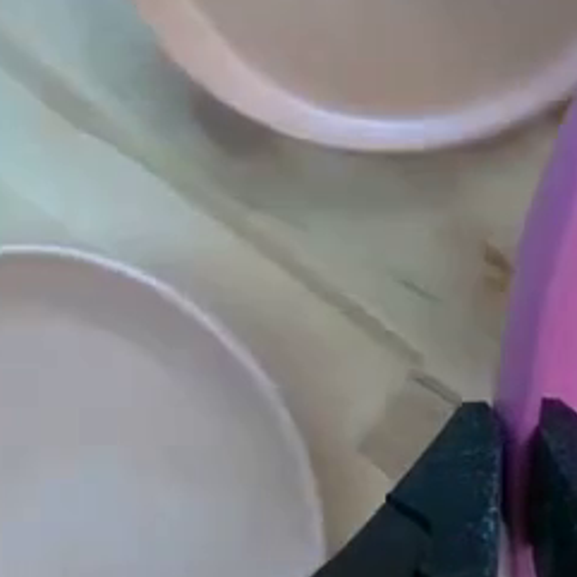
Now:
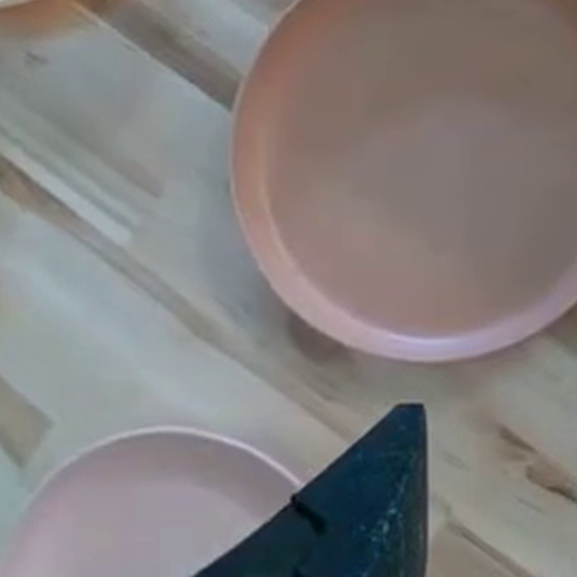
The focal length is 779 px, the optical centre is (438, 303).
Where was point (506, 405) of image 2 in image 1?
[490, 217]
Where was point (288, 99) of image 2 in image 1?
out of view
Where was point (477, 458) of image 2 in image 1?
[450, 287]
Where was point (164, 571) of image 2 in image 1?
[45, 427]
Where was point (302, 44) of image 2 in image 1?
out of view
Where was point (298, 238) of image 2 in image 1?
out of view
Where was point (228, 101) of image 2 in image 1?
out of view
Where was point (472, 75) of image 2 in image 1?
out of view
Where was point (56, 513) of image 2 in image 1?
out of view
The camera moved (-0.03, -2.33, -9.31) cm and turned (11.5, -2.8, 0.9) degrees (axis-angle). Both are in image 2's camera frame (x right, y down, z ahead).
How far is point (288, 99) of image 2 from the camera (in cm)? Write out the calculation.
In image 1: out of view, so can't triangulate
Depth ≈ 37.6 cm
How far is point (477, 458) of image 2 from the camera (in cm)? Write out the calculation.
In image 1: (450, 287)
Lens distortion: small
With the camera's turn undone = (450, 287) rotated by (-11.5, 2.8, -0.9) degrees = (490, 445)
Shift in x = 490 − 477 = 13 px
Pixels from centre = 490 − 438 = 52 px
Depth = (focal length × move right − pixels from centre × move ahead) / shift = (779 × (-0.03) − 52 × (-9.31)) / 13 = (-23.37 − (-484.12)) / 13 = 460.75 / 13 = 35.4 cm
